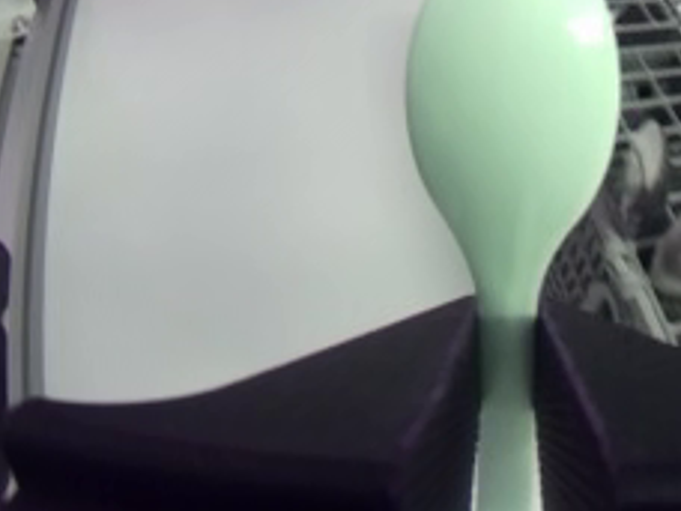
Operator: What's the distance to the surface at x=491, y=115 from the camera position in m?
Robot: around 0.092 m
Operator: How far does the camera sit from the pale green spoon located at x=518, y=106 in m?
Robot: around 0.091 m
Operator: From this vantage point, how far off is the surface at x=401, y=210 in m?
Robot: around 0.357 m
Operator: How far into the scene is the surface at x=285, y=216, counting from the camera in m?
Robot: around 0.358 m
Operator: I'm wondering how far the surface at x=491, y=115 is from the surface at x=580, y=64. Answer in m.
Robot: around 0.015 m
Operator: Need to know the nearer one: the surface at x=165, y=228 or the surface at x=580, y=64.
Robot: the surface at x=580, y=64
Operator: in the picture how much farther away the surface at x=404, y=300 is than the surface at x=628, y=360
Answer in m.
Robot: around 0.257 m
